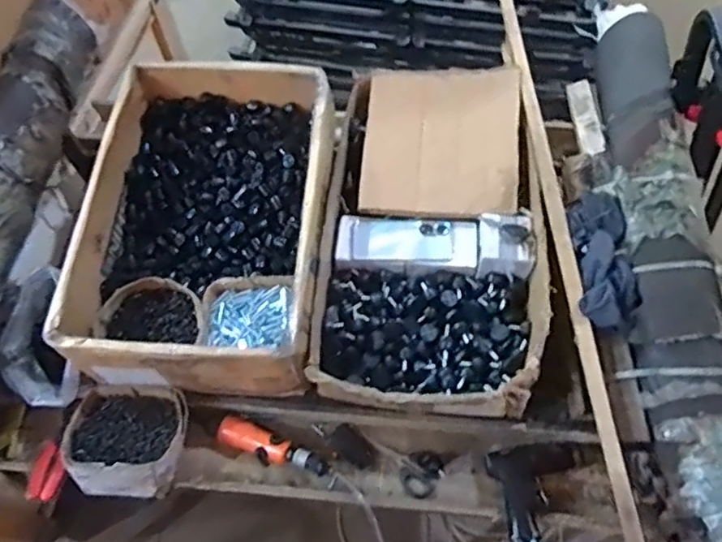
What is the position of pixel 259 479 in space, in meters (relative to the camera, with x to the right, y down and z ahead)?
(-0.158, 0.323, 0.953)

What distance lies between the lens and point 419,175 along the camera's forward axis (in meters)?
1.030

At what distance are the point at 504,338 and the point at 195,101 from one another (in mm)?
681

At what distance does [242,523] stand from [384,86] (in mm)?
1112

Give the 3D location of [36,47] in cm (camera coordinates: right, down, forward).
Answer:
(-57.5, -39.7, 108.8)

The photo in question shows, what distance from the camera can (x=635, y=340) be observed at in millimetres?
810

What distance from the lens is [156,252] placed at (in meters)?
1.023

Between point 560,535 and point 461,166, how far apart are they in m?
0.938

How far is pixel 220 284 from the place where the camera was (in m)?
0.980

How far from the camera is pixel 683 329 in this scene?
30.58 inches

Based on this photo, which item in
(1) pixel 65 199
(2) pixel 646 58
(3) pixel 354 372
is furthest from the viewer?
(1) pixel 65 199

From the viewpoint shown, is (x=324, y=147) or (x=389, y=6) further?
(x=389, y=6)

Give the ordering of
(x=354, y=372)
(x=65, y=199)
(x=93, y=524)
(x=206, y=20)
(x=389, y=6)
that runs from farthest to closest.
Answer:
(x=206, y=20) > (x=389, y=6) > (x=93, y=524) > (x=65, y=199) > (x=354, y=372)

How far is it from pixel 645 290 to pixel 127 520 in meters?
1.315

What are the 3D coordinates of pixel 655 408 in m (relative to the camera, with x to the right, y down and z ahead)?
(0.365, 0.170, 0.758)

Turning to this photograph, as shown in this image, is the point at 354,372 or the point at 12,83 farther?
the point at 12,83

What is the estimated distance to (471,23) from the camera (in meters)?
1.650

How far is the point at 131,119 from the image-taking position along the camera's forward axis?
1.059m

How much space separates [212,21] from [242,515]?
1741 millimetres

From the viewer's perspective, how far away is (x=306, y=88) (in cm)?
107.1

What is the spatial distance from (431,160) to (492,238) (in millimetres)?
176

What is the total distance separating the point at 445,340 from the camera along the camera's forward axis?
3.070ft

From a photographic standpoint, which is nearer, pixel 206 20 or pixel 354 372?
pixel 354 372
